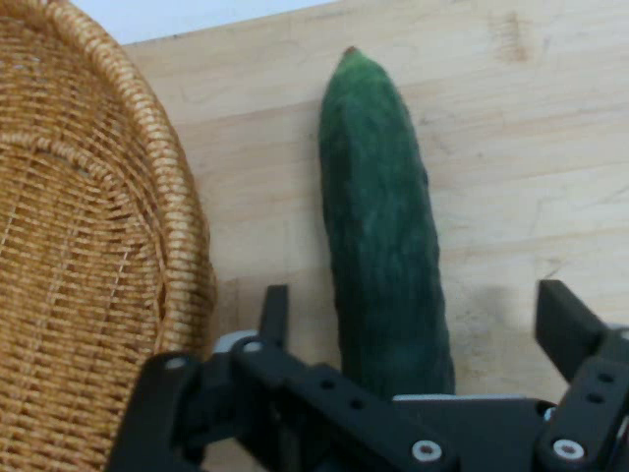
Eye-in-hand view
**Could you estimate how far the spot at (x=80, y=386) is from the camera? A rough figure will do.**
Approx. 24 centimeters

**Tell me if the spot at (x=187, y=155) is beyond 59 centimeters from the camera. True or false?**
False

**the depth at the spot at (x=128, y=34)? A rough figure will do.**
Approx. 27 centimeters

